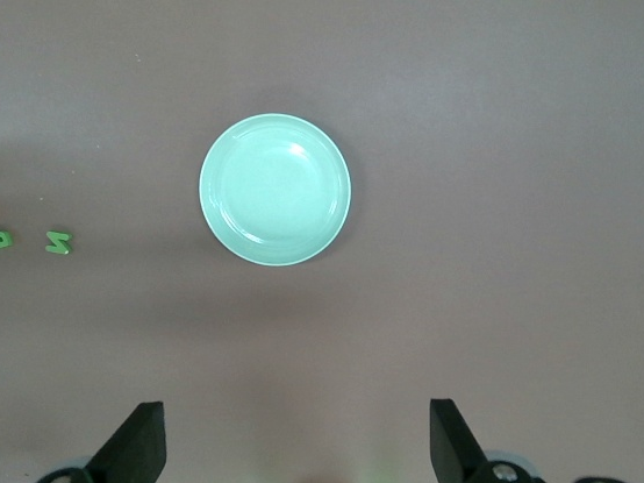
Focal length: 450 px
How much distance lies between point (431, 278) and point (38, 170), point to point, in inches? Reply in plain English.
Answer: Somewhere around 22 inches.
What's the range from the camera to the green plate, in inches? Reply in plain English.
Answer: That's 24 inches.
